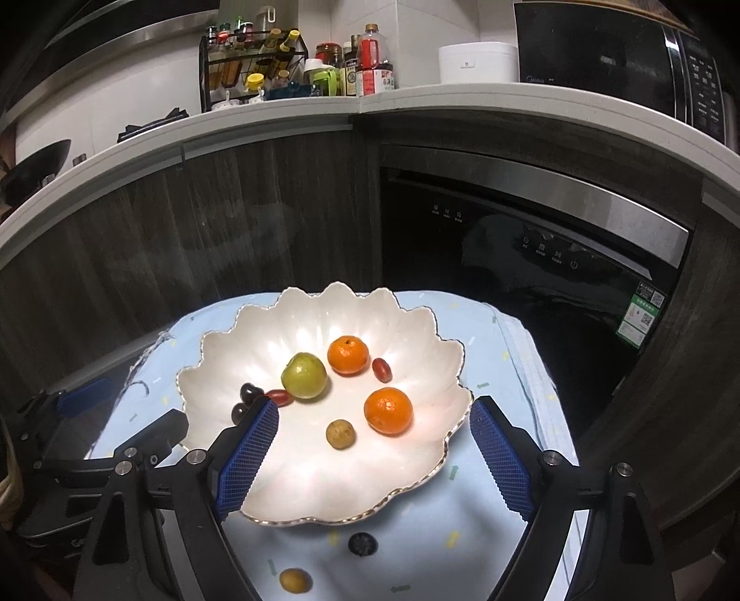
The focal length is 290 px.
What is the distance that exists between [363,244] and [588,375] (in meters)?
0.582

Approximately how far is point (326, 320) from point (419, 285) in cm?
33.3

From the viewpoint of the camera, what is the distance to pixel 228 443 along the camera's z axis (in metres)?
0.078

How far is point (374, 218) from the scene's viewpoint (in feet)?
2.174

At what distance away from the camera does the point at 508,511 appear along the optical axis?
18.2 cm

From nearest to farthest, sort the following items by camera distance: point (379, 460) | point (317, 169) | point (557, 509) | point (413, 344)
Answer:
point (557, 509) < point (379, 460) < point (413, 344) < point (317, 169)

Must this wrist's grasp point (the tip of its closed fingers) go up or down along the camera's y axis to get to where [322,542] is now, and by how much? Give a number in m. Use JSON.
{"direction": "down", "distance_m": 0.145}

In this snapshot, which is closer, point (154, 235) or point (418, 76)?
point (154, 235)

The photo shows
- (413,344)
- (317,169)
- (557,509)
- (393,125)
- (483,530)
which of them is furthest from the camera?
(317,169)

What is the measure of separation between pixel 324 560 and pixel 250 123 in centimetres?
61.5

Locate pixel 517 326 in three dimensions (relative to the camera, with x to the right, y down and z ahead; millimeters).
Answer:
(197, 9, 354)

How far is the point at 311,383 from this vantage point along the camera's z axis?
0.900 ft

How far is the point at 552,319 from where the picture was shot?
1.248 feet

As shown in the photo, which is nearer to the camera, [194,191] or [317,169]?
[194,191]

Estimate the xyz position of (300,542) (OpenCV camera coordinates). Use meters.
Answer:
(-0.059, 0.184, 0.176)

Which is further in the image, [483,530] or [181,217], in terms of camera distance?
[181,217]

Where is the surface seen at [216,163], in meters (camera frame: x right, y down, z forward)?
(-0.285, -0.285, 0.409)

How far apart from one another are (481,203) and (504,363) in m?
0.256

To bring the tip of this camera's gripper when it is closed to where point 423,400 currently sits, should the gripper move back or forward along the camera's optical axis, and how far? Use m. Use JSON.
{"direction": "forward", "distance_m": 0.143}

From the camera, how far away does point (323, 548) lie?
0.173 m

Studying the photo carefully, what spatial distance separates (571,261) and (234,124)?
58.2 cm

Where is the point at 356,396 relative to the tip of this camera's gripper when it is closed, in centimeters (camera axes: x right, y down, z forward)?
(-1.8, 4.6, 16.8)

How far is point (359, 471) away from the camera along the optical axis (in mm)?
226

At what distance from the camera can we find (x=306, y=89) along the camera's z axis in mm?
486

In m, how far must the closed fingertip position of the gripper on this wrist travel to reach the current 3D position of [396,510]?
0.143

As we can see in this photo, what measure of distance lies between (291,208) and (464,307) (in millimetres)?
399

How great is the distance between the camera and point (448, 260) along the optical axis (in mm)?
525
